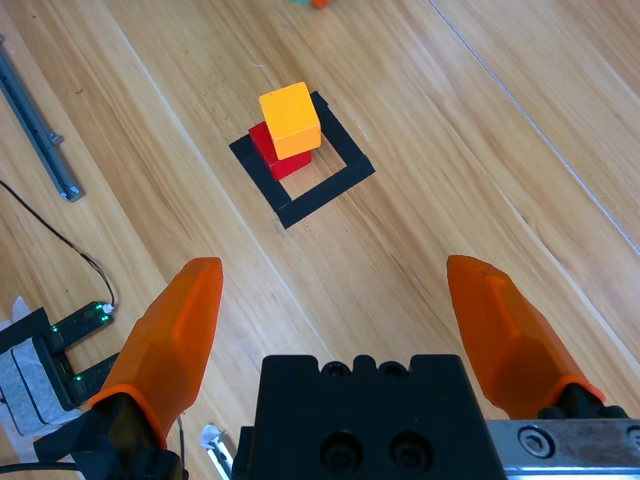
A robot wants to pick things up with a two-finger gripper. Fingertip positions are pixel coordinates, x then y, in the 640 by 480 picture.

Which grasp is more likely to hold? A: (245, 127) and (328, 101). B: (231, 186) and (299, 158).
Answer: A

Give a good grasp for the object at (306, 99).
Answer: [[258, 141], [326, 119]]

